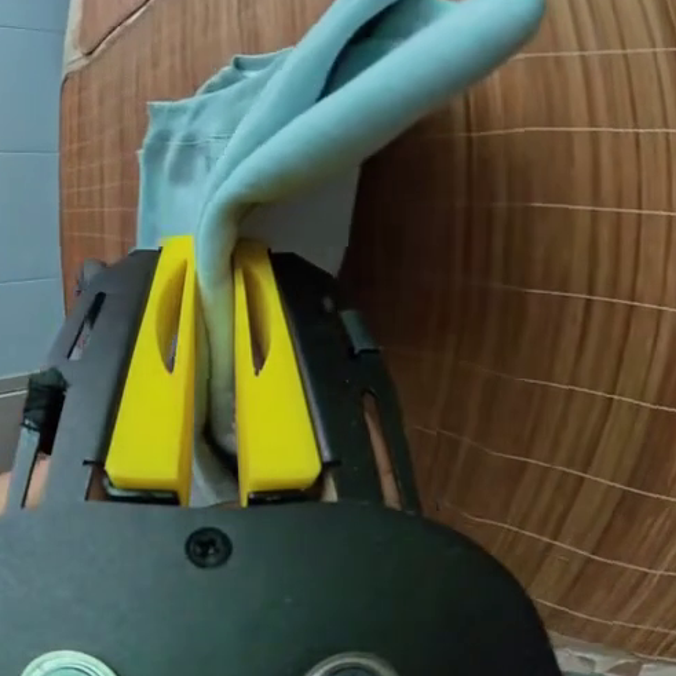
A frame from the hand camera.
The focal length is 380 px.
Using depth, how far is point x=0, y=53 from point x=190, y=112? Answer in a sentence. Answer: They're about 142.9 cm apart.
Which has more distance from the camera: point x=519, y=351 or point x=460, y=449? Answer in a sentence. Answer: I'd go with point x=460, y=449.
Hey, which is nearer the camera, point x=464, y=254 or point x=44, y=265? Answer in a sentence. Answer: Point x=464, y=254 is closer.
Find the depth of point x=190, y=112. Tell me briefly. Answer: Looks like 39.8 cm.
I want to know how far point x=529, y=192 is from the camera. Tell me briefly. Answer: Around 25.1 cm.
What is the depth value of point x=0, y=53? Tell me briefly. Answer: Estimated at 80.6 cm.
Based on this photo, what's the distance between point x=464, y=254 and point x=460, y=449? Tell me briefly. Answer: Best guess: 16.5 cm.
